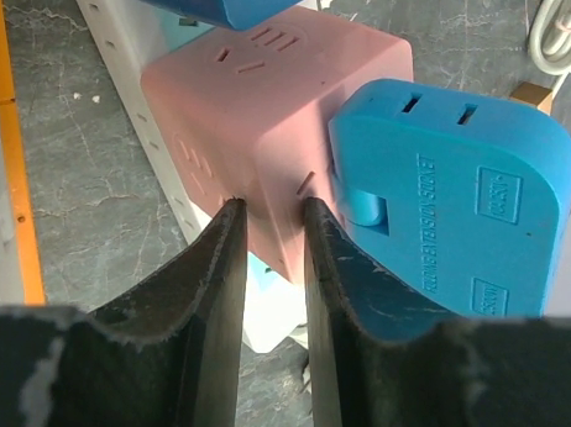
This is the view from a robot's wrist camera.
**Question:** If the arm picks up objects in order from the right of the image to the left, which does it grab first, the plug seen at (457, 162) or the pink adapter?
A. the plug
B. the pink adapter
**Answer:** A. the plug

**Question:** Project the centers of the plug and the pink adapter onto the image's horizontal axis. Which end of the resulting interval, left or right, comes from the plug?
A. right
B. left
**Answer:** A. right

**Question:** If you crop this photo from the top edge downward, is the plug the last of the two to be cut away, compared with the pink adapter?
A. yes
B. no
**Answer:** A. yes

